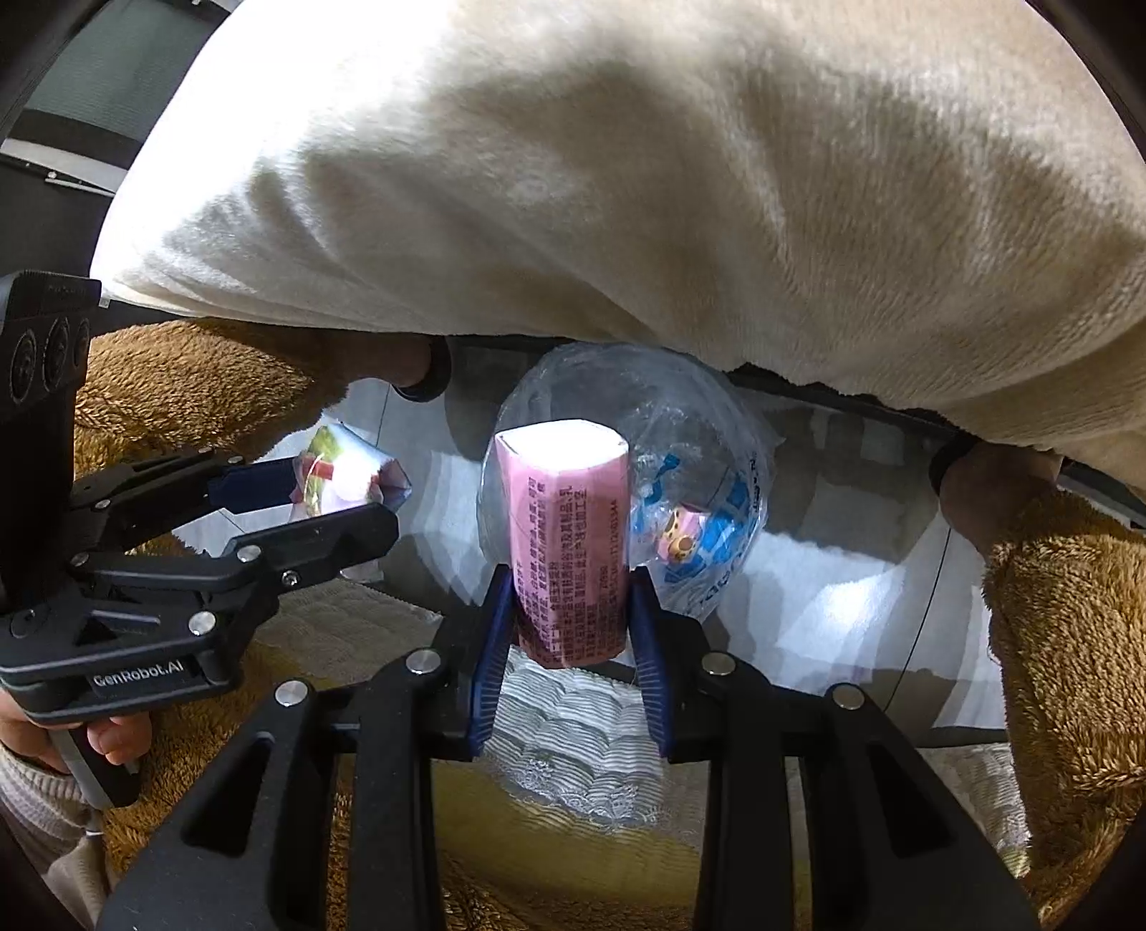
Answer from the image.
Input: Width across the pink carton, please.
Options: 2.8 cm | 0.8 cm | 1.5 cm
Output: 2.8 cm
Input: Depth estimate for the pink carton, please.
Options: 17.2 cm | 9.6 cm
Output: 9.6 cm
